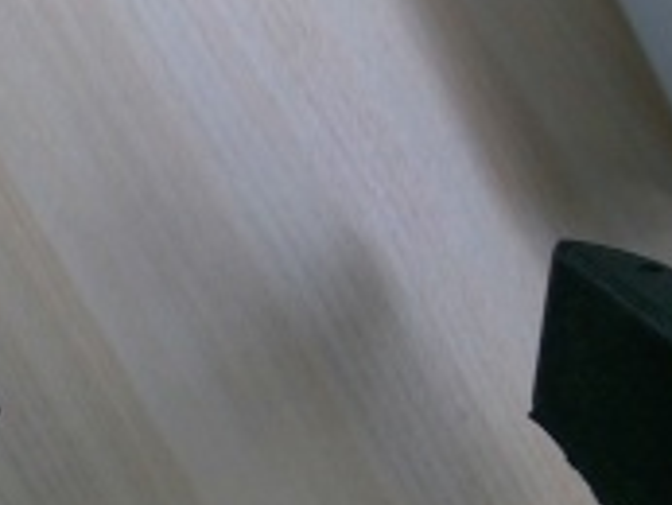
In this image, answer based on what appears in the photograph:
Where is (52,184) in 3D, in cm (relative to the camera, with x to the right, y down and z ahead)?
(-4.7, -1.1, 13.3)

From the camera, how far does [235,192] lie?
140mm

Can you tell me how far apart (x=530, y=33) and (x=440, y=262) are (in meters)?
0.041

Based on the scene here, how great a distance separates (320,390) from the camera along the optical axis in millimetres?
144

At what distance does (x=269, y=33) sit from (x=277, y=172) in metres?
0.023

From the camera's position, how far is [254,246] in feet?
0.461

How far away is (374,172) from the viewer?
14.4 cm

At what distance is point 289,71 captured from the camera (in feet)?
0.462

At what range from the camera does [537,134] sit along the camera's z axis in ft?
0.492

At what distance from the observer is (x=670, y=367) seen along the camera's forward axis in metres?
0.083

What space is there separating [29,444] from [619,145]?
0.111 m

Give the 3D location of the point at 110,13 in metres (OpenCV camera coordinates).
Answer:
(-0.037, -0.039, 0.135)

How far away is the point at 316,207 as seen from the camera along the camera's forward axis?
143 millimetres

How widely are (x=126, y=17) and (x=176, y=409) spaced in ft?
0.215

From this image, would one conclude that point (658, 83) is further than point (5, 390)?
Yes

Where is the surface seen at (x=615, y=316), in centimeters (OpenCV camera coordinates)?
(2.7, 0.6, 9.0)

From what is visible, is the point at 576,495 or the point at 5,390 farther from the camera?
the point at 576,495

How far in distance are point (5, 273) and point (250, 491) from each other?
0.179 ft

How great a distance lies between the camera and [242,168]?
14.0cm
